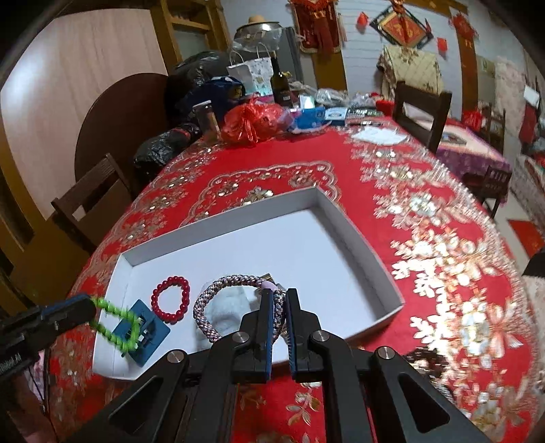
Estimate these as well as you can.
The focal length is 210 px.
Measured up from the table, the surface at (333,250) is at 0.0 centimetres.
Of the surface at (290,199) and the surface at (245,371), the surface at (245,371) is higher.
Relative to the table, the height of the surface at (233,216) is 2.5 centimetres.
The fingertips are 8.0 centimetres off the table.
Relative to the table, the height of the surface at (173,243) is 1.5 centimetres.
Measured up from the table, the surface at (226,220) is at 2.2 centimetres.
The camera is 19.4 centimetres above the table.
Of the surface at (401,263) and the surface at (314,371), the surface at (314,371) is higher.
